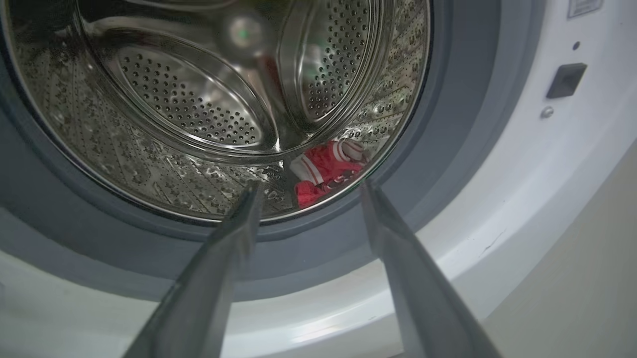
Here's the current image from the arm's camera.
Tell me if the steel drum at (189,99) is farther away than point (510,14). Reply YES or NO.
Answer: YES
